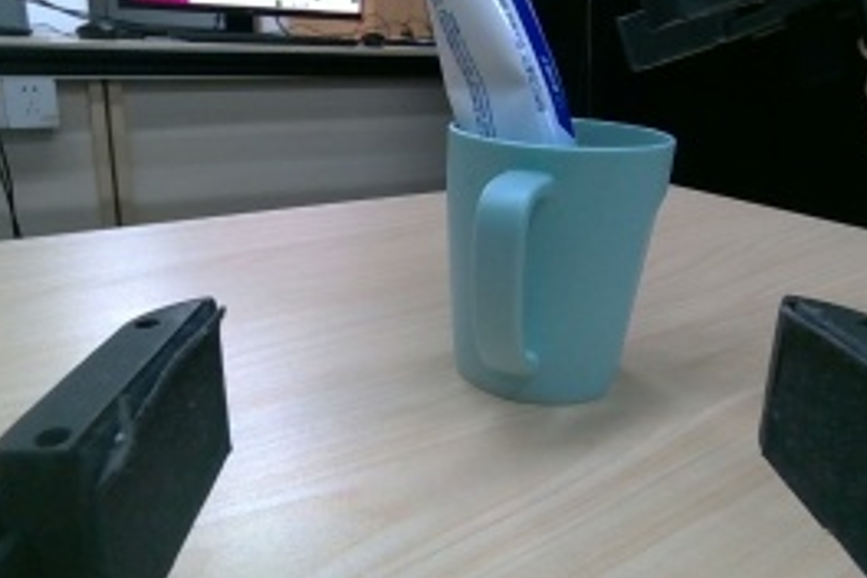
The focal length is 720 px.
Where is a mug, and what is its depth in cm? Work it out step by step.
Pixel: (553, 205)
Opposite edges: (451, 261), (642, 261)
Span in the image = 642 - 451 = 191 px
Real span ~ 7.0 cm
Distance = focal length * real span / span in the image = 720 * 7.0 / 191 = 26.4 cm
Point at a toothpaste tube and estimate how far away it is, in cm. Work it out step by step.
Pixel: (504, 83)
Opposite edges: (439, 33), (531, 10)
Span in the image = sqrt((531 - 439)**2 + (33 - 10)**2) = 95 px
Real span ~ 3.4 cm
Distance = focal length * real span / span in the image = 720 * 3.4 / 95 = 25.8 cm
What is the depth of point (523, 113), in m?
0.258
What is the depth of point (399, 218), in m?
0.535
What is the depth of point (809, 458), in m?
0.086
